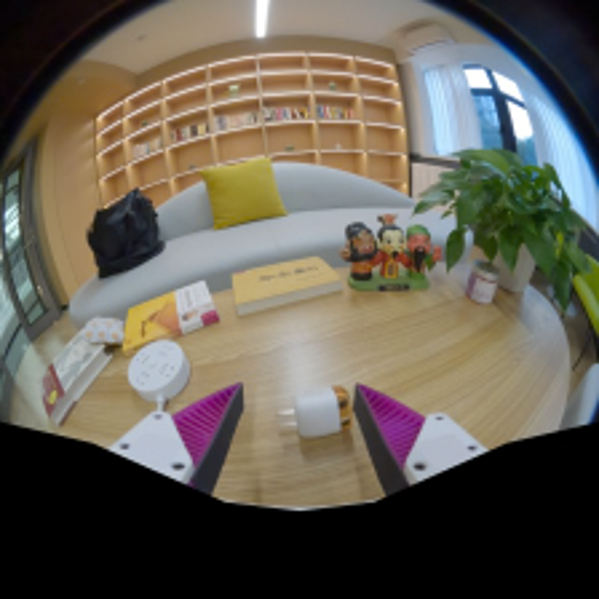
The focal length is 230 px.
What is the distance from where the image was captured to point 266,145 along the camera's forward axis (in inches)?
82.32

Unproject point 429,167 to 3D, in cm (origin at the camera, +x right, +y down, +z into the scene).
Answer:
(150.6, -153.1, 208.7)

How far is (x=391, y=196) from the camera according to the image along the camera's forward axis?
127.9cm

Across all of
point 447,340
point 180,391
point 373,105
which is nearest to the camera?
point 180,391

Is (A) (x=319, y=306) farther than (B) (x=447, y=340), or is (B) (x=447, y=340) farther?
(A) (x=319, y=306)

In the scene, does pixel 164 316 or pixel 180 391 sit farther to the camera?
pixel 164 316

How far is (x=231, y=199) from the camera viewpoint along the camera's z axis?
109.5 cm

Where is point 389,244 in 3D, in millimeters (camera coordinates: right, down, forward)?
(165, -100, 405)

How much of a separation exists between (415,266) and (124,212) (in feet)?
3.43

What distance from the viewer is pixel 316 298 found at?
432 mm

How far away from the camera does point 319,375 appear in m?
0.28

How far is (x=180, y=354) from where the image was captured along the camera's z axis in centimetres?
29.0

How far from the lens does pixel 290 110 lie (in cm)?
200.7

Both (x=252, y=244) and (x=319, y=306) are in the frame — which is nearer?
(x=319, y=306)

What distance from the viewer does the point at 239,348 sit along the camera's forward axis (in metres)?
0.34

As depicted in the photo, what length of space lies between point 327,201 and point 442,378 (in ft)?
3.98

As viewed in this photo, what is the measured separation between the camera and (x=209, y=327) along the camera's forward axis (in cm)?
38.3

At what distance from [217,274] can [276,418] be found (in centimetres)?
61.8

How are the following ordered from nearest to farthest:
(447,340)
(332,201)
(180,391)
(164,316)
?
(180,391), (447,340), (164,316), (332,201)

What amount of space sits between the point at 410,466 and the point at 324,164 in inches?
112.98

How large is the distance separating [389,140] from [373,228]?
7.991ft

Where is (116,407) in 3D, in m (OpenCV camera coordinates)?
(-0.273, 0.163, 0.232)

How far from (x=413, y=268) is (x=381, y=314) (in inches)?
5.44
